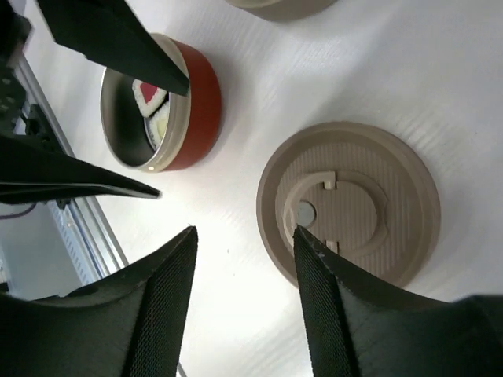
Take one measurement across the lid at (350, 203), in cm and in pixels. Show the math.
Actual span ≈ 11.6 cm
Edge pixels: (256, 202), (438, 205)
Span in pixels = sqrt((438 - 256)^2 + (205 - 202)^2) = 182 px
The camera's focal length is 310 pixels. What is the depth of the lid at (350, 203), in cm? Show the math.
Depth = focal length * actual span / span in pixels = 310 * 11.6 / 182 = 19.8 cm
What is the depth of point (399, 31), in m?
0.17
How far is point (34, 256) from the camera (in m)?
0.62
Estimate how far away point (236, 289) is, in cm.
27.2
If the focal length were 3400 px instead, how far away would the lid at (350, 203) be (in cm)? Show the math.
Depth = focal length * actual span / span in pixels = 3400 * 11.6 / 182 = 216.7 cm
